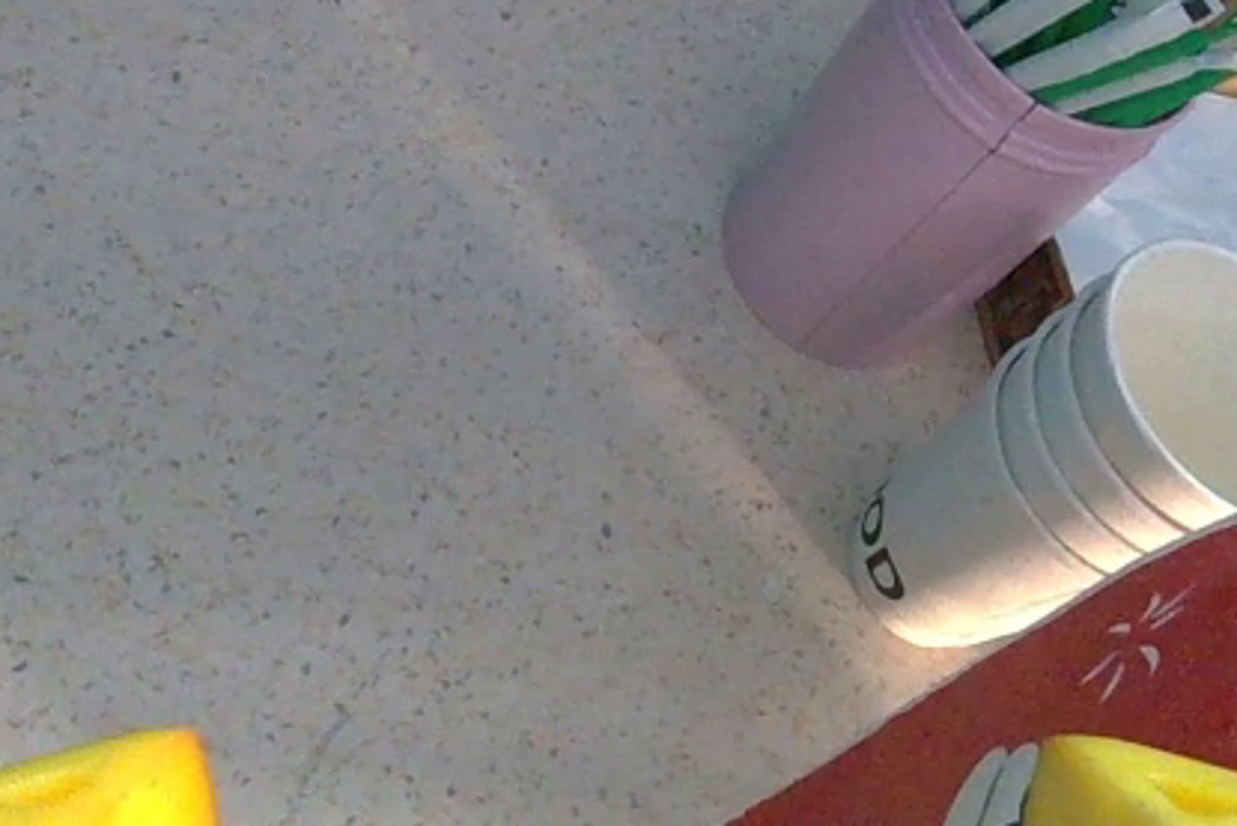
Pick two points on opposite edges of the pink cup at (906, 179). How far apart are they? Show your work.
Physical size ≈ 9.2 cm
Opposite edges: (806, 99), (1011, 263)
Apparent size = √((1011 - 806)² + (263 - 99)²) = 263 px
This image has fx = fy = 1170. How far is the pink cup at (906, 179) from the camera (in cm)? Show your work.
Depth = focal length × physical size / apparent size = 1170 × 9.2 / 263 = 40.9 cm
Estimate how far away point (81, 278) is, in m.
0.386
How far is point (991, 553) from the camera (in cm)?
34.8
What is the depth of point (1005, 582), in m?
0.353
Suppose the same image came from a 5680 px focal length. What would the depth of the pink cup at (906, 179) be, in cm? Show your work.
Depth = focal length × physical size / apparent size = 5680 × 9.2 / 263 = 198.7 cm
